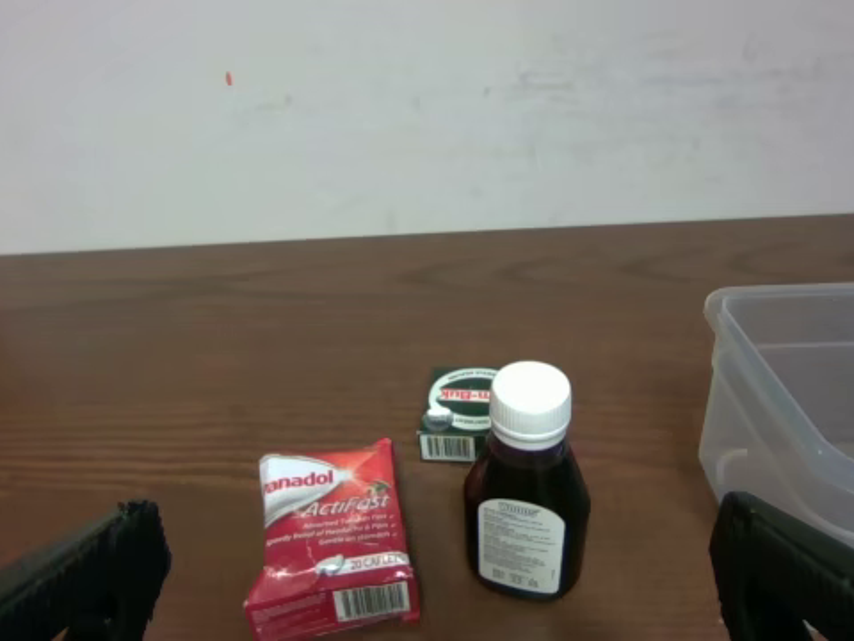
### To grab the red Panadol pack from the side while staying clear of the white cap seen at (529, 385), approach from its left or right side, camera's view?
left

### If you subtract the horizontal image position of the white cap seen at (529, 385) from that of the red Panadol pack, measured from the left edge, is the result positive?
no

